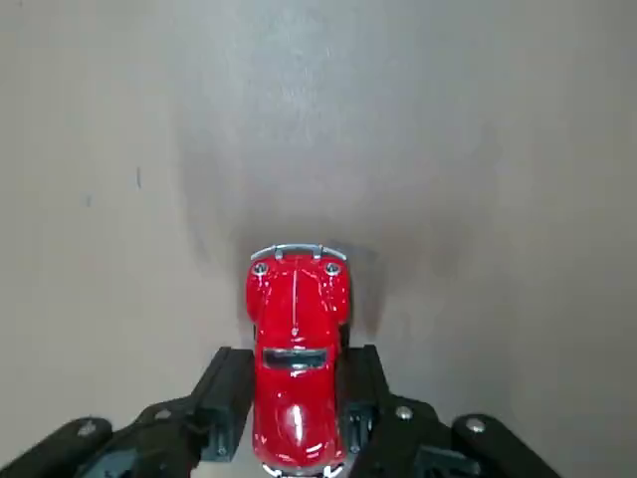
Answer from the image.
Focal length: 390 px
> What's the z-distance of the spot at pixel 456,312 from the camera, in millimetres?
183 millimetres
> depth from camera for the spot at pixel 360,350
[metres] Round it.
0.14 metres
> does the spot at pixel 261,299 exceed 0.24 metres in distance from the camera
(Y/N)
N
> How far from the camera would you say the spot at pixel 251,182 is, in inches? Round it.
7 inches
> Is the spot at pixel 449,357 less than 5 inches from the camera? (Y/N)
N
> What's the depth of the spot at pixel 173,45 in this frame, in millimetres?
170 millimetres
